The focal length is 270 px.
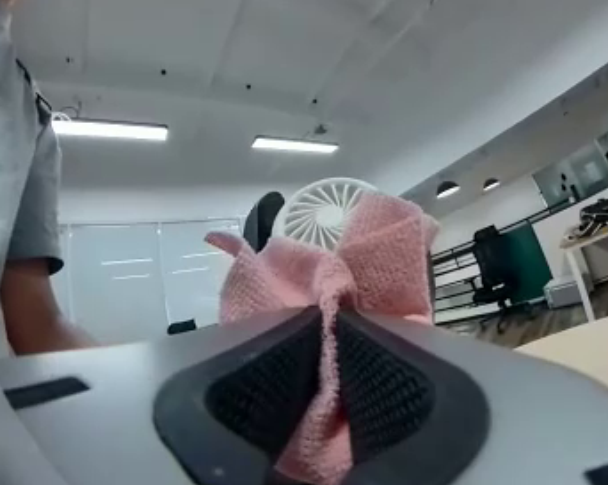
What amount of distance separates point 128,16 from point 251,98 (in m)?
1.79

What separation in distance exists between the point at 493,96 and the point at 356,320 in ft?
12.35

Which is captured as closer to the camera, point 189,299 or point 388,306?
point 388,306

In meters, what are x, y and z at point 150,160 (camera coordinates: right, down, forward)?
(-2.280, -1.094, 3.575)

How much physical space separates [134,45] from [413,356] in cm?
336.1

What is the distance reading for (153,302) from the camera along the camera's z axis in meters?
3.17

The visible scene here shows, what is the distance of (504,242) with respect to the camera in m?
2.70

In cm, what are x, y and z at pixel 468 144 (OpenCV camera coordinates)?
(216.9, -121.4, 295.7)

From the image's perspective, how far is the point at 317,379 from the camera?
0.12 metres

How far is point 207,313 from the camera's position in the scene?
342.9 cm

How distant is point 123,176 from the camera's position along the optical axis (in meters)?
3.33

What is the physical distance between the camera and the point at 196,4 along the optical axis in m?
1.84

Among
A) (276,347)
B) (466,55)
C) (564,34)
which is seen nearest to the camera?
(276,347)

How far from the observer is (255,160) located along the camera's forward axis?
4.38 m

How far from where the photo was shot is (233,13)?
6.638ft

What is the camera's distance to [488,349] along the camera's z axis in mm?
71

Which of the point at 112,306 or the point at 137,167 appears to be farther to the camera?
the point at 137,167

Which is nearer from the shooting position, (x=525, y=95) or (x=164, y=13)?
(x=164, y=13)

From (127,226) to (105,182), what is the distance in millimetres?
700

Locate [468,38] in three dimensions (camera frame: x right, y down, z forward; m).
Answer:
(2.184, -2.640, 2.469)

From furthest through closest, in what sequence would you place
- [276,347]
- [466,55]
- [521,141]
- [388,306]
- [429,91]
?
[521,141] → [429,91] → [466,55] → [388,306] → [276,347]

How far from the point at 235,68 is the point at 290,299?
3.43m

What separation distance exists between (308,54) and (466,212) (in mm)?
4755
